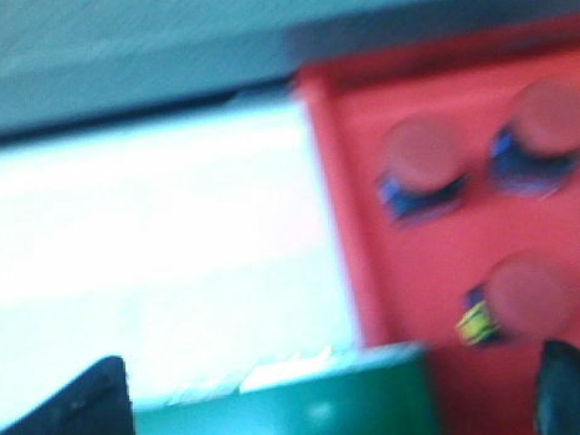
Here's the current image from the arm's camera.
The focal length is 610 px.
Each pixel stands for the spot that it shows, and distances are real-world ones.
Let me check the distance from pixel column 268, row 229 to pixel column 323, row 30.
11.8 cm

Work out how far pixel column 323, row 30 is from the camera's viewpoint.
29.8 cm

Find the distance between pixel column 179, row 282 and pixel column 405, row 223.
13.3 cm

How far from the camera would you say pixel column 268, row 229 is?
35.8 cm

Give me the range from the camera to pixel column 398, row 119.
36.4 cm

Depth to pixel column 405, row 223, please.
33.5 cm

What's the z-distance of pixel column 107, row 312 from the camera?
35.4 cm

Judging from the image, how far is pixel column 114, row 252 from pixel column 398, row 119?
18.4 cm

